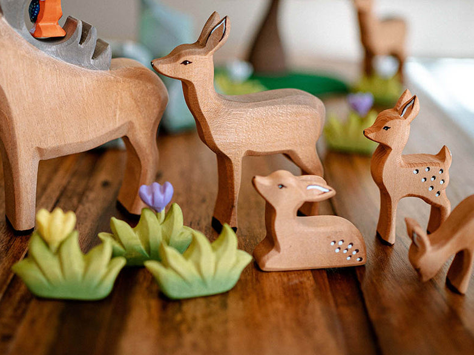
true distance the spot at pixel <380, 175> to the fawn with white spots at <406, 169> = 1.5 cm
the stag's antlers range from camera = 48.1 cm
the fawn with white spots at <406, 169> z distance from camera = 49.8 cm
the spot at pixel <64, 89> distance from lens = 50.1 cm
the spot at pixel <380, 175> range from camera = 49.6 cm
depth at the spot at pixel <333, 235> = 48.0 cm
lens-to-spot at pixel <464, 269> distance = 46.3 cm
